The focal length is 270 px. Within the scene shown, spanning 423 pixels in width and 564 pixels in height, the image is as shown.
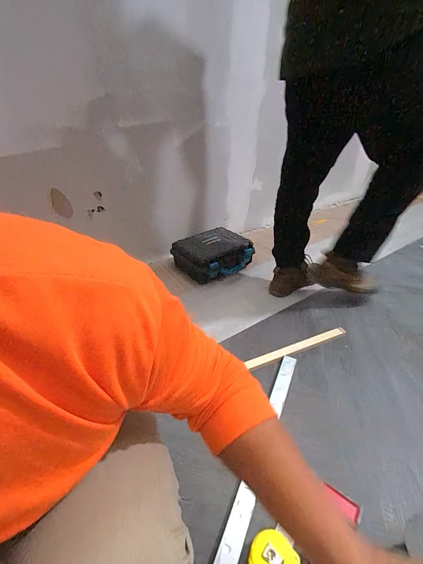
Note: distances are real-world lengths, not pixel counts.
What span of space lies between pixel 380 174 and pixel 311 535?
3.178ft

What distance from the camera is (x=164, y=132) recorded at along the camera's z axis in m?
1.311

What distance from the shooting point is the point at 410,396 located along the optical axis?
75.8cm

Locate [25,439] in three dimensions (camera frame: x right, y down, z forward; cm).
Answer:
(-12.3, 10.4, 17.5)

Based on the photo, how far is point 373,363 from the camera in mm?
835

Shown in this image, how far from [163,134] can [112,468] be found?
4.626 ft

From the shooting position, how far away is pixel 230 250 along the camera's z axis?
3.979ft

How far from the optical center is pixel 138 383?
209 millimetres

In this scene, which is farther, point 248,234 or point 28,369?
point 248,234

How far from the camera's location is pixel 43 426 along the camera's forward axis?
178 mm

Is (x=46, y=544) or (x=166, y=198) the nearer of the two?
(x=46, y=544)

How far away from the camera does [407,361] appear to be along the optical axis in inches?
33.56

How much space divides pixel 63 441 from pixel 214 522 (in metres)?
0.495

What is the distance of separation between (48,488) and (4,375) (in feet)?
0.377

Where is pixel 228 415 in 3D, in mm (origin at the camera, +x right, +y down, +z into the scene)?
(20, 161, 320)

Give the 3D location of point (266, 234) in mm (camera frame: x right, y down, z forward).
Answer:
(306, -266, 1476)

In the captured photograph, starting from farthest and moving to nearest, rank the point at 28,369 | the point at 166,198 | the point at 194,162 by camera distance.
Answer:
the point at 166,198
the point at 194,162
the point at 28,369

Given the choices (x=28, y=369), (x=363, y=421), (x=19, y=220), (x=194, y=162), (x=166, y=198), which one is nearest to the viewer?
(x=28, y=369)

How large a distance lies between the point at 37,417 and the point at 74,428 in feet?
0.104

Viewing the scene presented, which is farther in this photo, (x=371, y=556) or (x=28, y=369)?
(x=371, y=556)

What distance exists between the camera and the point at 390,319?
38.90 inches

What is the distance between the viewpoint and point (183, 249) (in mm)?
1192

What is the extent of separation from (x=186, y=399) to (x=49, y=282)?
0.200 meters
